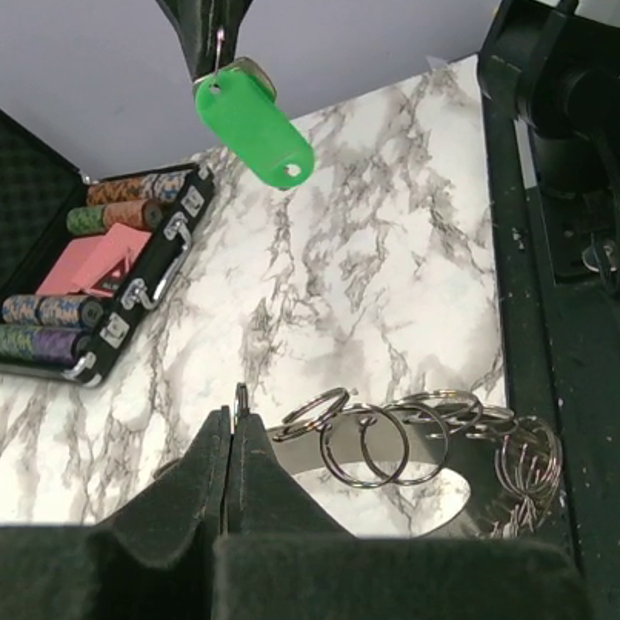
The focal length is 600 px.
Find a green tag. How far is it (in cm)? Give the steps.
Position in the image: (236, 106)
Endpoints: (232, 150), (276, 106)
Apparent span = √((276 - 232)² + (150 - 106)²) = 62 px
True span ≈ 2.0 cm
Distance from the camera = focal length × true span / apparent span = 600 × 2.0 / 62 = 19.4 cm
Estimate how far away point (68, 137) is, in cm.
87.4
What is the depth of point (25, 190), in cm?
78.1
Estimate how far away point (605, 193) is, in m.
0.438
